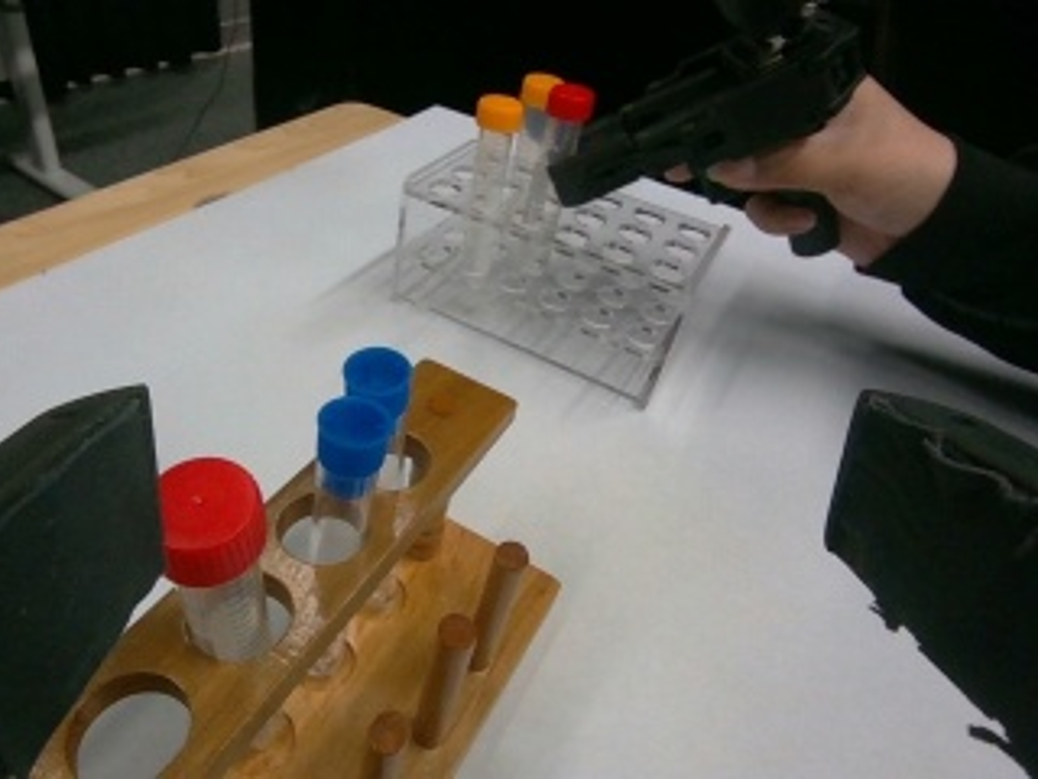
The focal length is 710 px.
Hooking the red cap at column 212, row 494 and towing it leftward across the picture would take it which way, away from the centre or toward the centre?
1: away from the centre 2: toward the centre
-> 1: away from the centre
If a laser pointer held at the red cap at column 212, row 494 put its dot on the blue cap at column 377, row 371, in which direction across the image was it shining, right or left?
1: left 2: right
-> 2: right
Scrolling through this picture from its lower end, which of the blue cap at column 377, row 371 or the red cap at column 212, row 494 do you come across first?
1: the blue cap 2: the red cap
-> 2: the red cap
